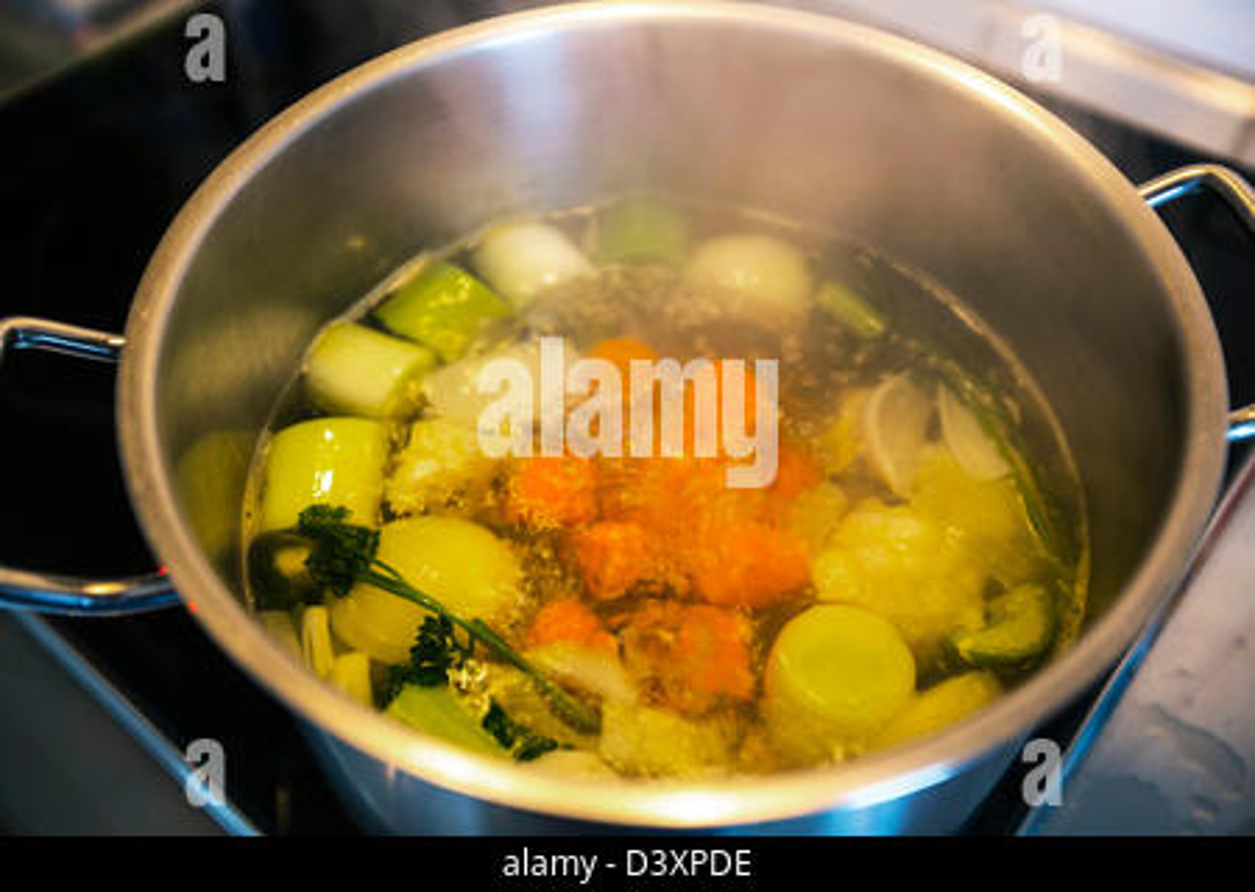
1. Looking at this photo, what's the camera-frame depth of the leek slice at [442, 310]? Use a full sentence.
The camera sees the leek slice at [442, 310] at a depth of 42.1 centimeters.
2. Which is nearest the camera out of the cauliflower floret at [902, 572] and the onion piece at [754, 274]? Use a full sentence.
Weighing the cauliflower floret at [902, 572] against the onion piece at [754, 274] for camera distance, the nearer is the cauliflower floret.
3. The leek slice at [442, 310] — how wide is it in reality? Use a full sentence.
The real width of the leek slice at [442, 310] is roughly 2.8 centimeters.
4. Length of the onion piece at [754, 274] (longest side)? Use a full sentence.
Measured end to end, the onion piece at [754, 274] is approximately 3.6 centimeters.
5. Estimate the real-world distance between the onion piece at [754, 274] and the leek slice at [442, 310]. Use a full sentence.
Going straight from the onion piece at [754, 274] to the leek slice at [442, 310] covers 9.2 centimeters.
